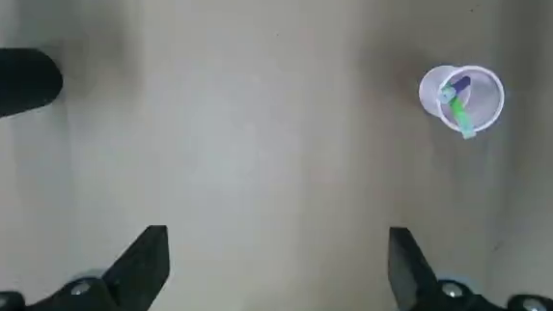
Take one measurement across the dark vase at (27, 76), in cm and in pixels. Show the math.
Actual span ≈ 9.3 cm
Opposite edges: (27, 48), (27, 110)
Span in the image = 110 − 48 = 62 px
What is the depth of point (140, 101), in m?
0.601
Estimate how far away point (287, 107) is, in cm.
60.0
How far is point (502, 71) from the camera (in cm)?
58.6
